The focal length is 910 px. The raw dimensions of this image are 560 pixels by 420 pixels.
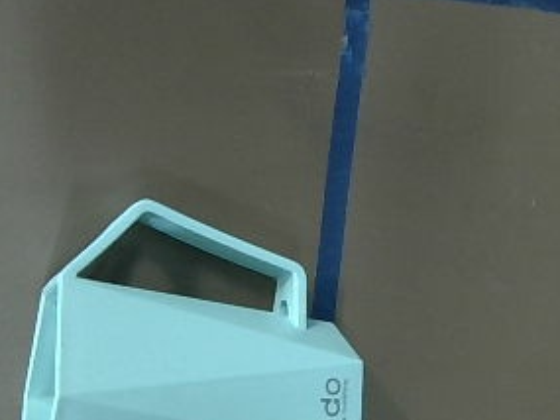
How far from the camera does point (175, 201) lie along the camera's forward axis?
349 mm

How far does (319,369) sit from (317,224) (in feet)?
0.225

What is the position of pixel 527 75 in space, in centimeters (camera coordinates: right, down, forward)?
(10.3, -5.6, 37.1)

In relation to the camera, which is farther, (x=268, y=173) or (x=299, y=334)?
(x=268, y=173)

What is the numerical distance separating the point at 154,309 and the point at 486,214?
15.1 centimetres

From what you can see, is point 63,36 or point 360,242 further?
point 360,242

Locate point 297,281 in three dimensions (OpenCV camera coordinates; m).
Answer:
(0.007, 0.027, 0.344)

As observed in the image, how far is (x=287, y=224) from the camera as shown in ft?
1.188

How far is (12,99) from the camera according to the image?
328 millimetres

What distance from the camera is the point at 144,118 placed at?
0.340m

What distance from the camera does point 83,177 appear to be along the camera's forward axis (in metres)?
0.340

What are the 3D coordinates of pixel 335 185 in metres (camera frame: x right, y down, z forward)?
(0.022, -0.010, 0.363)

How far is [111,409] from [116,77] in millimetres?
120

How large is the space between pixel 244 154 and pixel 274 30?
0.048 meters

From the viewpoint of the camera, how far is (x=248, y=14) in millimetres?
340

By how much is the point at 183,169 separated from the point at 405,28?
0.102 m

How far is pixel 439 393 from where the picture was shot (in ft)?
1.298

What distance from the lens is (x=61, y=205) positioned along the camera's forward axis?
13.38 inches

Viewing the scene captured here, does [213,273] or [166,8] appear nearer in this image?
[166,8]

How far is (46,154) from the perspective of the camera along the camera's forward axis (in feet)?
1.098

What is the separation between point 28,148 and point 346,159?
0.117 metres
